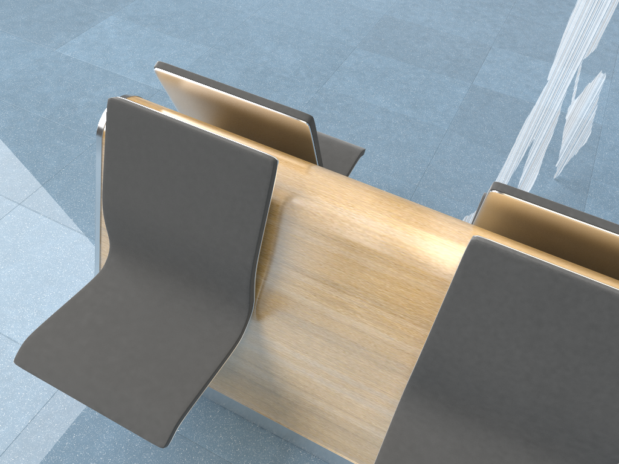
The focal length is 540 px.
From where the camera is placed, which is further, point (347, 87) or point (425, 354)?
point (347, 87)

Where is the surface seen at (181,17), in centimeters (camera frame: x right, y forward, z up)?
(-82, 342, 137)

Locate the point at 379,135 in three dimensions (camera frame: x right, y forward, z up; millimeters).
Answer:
(360, 2764, 500)

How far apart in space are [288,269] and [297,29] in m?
2.41

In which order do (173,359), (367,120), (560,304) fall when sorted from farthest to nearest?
1. (367,120)
2. (173,359)
3. (560,304)

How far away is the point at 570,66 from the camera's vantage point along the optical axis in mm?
1902

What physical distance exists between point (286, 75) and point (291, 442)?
81.5 inches

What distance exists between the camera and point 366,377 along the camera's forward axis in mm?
1482

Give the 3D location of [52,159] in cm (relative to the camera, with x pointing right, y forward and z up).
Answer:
(-120, 249, 34)

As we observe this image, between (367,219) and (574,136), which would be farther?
(574,136)

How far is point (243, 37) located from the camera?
10.8 feet

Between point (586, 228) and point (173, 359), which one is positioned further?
point (173, 359)

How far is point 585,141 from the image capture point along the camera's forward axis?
2.53m

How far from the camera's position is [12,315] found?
6.40ft

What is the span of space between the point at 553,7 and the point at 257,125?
326 centimetres

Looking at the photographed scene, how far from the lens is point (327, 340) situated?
58.5 inches

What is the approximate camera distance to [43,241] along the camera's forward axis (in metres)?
2.18

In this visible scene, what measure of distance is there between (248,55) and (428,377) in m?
2.42

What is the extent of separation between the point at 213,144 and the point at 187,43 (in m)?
2.19

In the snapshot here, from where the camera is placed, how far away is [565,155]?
2502 millimetres

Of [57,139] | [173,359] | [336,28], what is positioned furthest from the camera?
[336,28]

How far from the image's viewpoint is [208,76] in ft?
9.89

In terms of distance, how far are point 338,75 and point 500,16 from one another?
1.42m
